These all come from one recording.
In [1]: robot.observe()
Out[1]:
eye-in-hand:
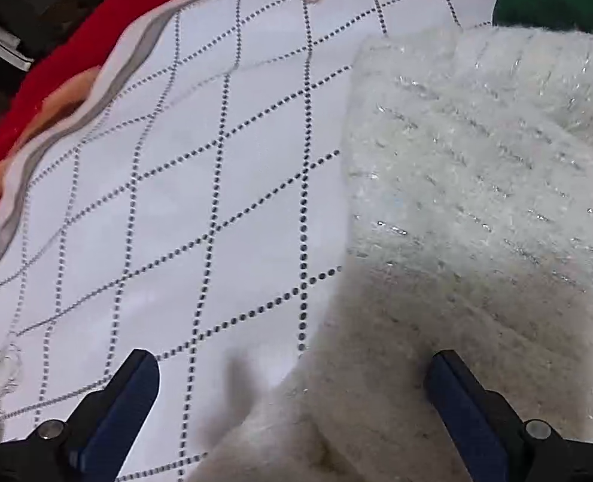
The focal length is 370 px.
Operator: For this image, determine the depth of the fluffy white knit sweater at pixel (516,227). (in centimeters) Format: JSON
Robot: {"value_cm": 12.3}
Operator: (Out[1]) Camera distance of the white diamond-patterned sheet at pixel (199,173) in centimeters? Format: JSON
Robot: {"value_cm": 19.1}
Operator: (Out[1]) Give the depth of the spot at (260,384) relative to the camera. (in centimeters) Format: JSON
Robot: {"value_cm": 13.9}
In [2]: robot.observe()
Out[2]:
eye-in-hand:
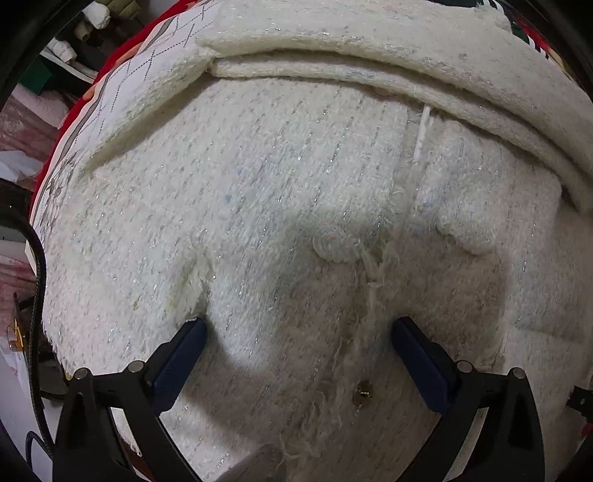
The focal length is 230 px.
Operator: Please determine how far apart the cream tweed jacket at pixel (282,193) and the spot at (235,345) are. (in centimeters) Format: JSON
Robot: {"value_cm": 7.8}
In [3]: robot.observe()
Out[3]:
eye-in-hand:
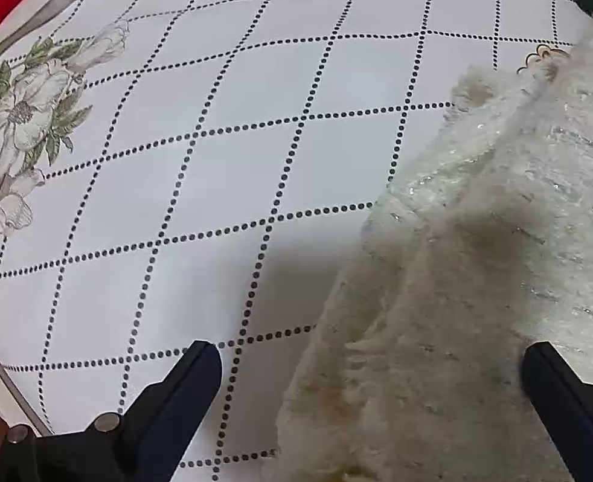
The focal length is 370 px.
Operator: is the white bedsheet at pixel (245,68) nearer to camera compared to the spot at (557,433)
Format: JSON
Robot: {"value": false}
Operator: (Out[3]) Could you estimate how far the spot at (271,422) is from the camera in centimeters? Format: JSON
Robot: {"value_cm": 15.1}
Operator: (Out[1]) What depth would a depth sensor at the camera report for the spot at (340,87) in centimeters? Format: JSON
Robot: {"value_cm": 19.3}
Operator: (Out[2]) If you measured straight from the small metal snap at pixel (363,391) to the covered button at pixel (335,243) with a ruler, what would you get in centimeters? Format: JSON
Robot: {"value_cm": 7.5}
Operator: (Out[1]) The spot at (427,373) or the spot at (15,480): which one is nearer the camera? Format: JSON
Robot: {"value": "spot at (15,480)"}
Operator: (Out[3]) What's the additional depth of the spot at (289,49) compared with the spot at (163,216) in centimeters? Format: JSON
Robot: {"value_cm": 2.4}
